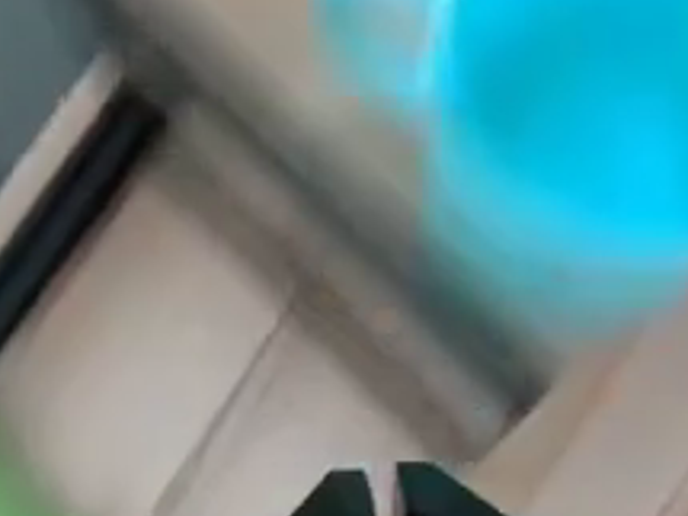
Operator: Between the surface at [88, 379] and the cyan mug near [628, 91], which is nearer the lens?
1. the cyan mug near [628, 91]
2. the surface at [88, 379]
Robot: 1. the cyan mug near [628, 91]
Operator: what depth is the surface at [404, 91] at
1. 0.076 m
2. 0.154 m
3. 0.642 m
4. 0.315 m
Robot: 4. 0.315 m
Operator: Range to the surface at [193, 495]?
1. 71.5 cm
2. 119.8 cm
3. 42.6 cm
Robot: 3. 42.6 cm
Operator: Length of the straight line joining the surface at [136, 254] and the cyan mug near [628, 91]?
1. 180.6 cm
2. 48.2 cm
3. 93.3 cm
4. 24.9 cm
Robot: 4. 24.9 cm
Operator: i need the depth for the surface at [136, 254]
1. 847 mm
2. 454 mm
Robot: 2. 454 mm
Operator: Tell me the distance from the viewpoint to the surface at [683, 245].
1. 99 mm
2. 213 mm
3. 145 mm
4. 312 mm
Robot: 2. 213 mm
